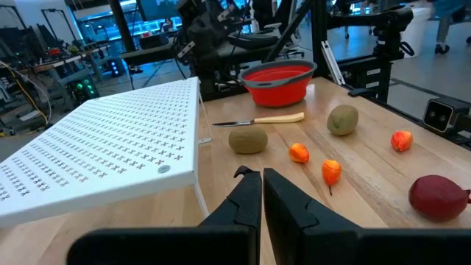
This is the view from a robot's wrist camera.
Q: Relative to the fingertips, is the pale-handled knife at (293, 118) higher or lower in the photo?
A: The pale-handled knife at (293, 118) is higher in the photo.
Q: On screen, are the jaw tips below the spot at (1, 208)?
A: No.
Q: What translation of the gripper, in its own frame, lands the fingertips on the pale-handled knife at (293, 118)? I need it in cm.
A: Move 10.9 cm to the right, 8.6 cm down and 40.0 cm forward.
